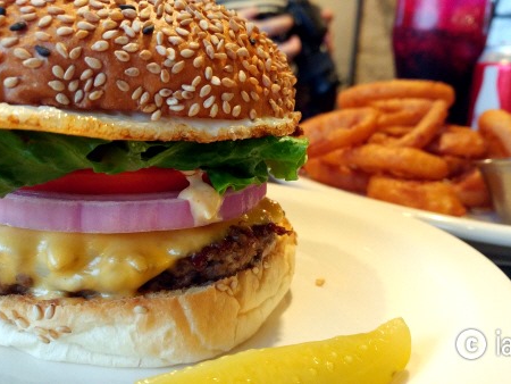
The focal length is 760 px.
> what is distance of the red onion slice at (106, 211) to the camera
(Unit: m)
Around 0.251 metres
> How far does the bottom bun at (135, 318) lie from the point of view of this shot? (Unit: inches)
Around 10.0 inches
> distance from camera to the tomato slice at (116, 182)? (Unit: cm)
Around 25.6 centimetres
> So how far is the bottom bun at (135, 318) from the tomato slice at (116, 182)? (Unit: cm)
Around 4.6 centimetres
